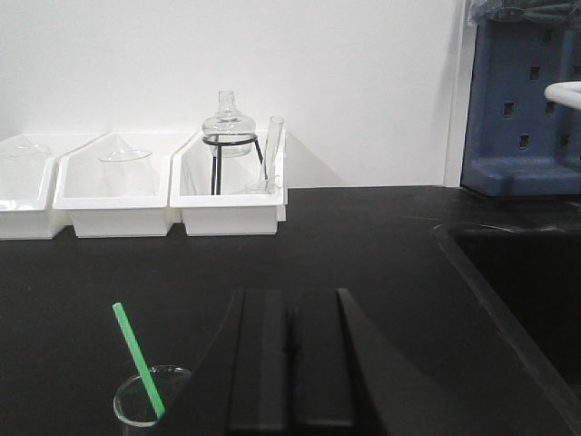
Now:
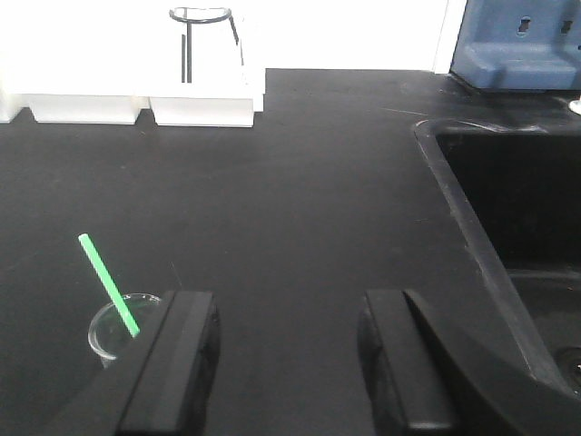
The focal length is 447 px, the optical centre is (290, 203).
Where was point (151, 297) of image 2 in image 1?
[178, 369]
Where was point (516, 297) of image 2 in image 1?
[560, 380]
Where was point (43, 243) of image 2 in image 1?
[72, 339]
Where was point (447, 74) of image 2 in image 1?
[458, 187]
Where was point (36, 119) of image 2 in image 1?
[77, 235]
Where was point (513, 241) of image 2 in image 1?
[555, 350]
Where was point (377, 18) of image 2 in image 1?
[386, 141]
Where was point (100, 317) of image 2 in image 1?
[126, 387]
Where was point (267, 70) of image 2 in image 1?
[289, 189]
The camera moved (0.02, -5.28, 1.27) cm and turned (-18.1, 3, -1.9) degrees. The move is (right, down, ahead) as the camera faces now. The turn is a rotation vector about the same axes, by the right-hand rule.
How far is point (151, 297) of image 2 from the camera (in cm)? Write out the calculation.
In image 1: (178, 369)
Lens distortion: small
With the camera's turn undone = (178, 369) rotated by (18.1, -3, 1.9) degrees = (157, 218)
Disparity in y = 218 − 297 = -79 px
Pixels from centre = 218 − 203 = 15 px
Depth = (focal length × move down − pixels from centre × move ahead) / disparity = (447 × (-5.28) − 15 × 1.27) / (-79) = (-2360.16 − 19.05) / (-79) = -2379.21 / (-79) = 30.1 cm
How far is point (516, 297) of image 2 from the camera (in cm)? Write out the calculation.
In image 1: (560, 380)
Lens distortion: small
With the camera's turn undone = (560, 380) rotated by (18.1, -3, 1.9) degrees = (508, 235)
Disparity in y = 235 − 297 = -62 px
Pixels from centre = 235 − 203 = 32 px
Depth = (focal length × move down − pixels from centre × move ahead) / disparity = (447 × (-5.28) − 32 × 1.27) / (-62) = (-2360.16 − 40.64) / (-62) = -2400.8 / (-62) = 38.7 cm
